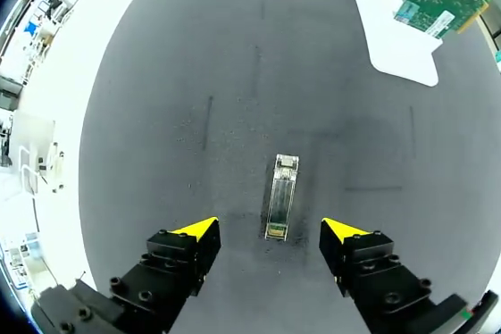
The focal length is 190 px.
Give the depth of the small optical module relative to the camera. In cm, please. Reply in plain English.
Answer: Depth: 11.7 centimeters.
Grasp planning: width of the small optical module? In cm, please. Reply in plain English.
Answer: That'd be about 1.5 centimeters.
